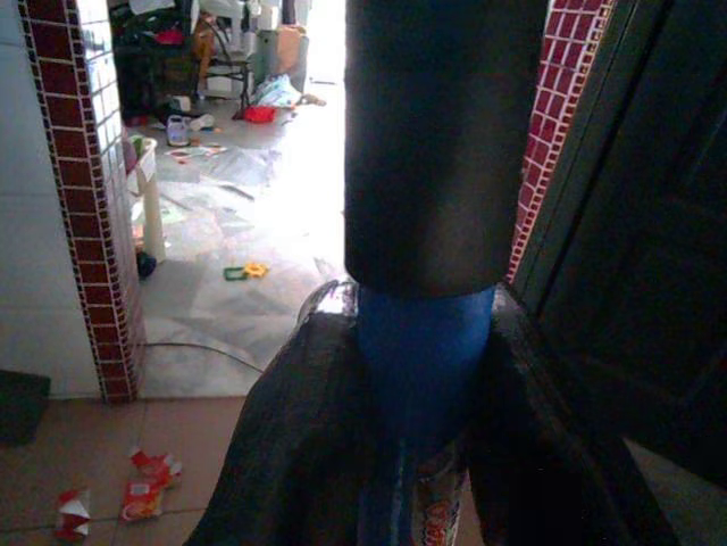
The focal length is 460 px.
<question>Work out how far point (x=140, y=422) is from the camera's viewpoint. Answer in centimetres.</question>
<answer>The depth is 102.2 centimetres.</answer>
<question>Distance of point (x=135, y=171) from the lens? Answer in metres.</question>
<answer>Maybe 1.167 metres.</answer>
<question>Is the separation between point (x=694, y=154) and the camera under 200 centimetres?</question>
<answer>yes</answer>
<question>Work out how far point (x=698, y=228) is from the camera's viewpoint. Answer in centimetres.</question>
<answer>Its depth is about 95.5 centimetres.</answer>
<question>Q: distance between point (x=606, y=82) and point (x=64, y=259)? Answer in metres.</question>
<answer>Just about 1.116 metres.</answer>
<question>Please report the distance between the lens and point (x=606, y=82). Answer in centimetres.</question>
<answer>The depth is 92.0 centimetres.</answer>
